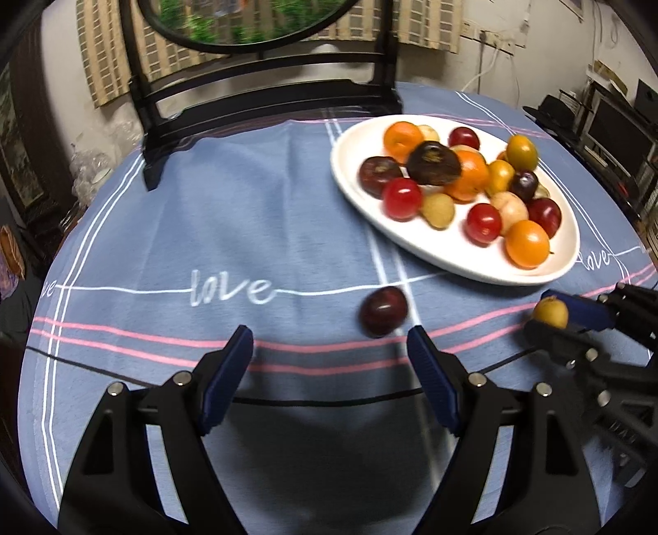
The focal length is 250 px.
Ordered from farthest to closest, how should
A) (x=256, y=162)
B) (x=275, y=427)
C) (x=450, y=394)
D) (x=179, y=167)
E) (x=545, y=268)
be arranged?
(x=179, y=167) → (x=256, y=162) → (x=545, y=268) → (x=275, y=427) → (x=450, y=394)

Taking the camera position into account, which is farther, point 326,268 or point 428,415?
point 326,268

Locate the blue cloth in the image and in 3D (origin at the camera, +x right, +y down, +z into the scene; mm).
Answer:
[185,230], at (-125, -27, 195)

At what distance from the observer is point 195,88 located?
71.1cm

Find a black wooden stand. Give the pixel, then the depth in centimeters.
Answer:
[263,94], 27.9 centimeters

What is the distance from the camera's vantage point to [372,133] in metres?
0.25

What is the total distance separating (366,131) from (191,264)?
21.7 centimetres

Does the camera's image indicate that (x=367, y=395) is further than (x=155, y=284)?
No

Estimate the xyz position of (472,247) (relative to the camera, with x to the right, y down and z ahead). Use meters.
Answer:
(0.112, -0.011, 0.174)

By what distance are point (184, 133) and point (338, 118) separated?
22.9 cm

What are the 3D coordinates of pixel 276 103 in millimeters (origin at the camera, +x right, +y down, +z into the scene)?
(-72, -215, 292)

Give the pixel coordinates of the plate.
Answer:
(350, 181)

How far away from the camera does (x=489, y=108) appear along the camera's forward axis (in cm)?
36.6

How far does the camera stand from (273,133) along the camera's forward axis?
0.977 ft

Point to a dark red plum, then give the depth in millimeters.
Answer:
(383, 312), 130 millimeters

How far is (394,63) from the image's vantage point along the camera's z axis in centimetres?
25.8

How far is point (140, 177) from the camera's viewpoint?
0.26 meters

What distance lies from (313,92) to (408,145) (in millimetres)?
170

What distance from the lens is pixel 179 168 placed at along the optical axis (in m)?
0.27

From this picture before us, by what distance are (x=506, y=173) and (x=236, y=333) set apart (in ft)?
0.83

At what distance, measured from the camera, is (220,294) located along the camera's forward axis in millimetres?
157
